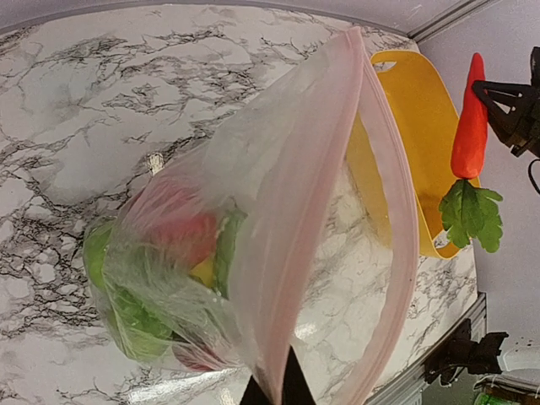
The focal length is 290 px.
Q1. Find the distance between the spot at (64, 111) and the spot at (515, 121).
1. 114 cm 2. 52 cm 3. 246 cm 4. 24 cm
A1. 2

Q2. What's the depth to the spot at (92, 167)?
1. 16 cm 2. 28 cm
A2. 2

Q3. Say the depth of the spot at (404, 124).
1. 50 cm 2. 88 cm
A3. 1

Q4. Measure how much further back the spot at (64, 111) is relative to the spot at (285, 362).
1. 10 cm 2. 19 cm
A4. 2

